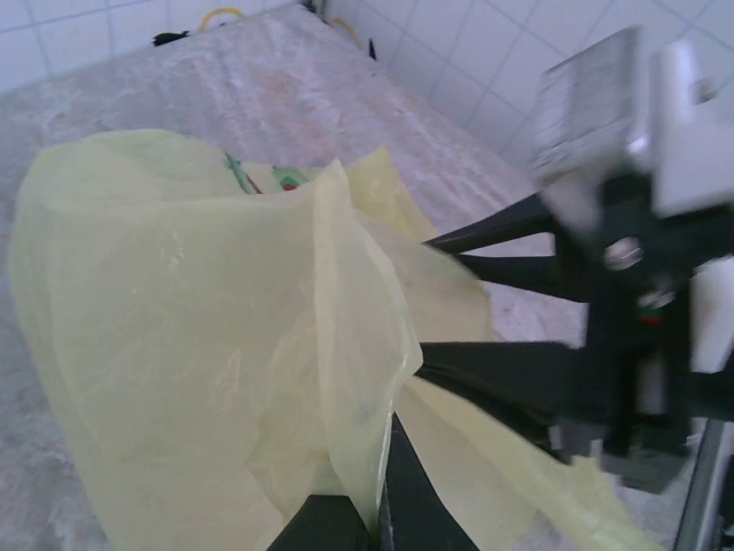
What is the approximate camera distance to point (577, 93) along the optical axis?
0.109 m

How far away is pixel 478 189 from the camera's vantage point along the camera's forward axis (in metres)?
0.531

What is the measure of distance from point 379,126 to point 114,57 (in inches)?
12.27

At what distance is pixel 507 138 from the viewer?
0.626 meters

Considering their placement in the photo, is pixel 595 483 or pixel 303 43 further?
pixel 303 43

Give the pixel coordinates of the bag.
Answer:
[195, 333]

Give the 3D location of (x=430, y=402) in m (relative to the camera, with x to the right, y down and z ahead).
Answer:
(0.052, 0.100, 0.360)

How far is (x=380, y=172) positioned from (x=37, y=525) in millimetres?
366

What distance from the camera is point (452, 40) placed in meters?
0.600

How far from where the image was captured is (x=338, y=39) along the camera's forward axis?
61.4cm

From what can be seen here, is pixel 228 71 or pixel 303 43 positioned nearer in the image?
pixel 228 71

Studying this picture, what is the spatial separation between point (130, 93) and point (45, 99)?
7.5cm

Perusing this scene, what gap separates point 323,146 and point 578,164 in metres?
0.426

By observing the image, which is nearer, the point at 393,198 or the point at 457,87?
the point at 393,198

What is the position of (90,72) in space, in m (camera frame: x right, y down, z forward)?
(-0.286, -0.212, 0.461)

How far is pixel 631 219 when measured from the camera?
9.7 centimetres

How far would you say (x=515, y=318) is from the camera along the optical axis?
1.465 feet

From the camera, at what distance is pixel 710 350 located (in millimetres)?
120
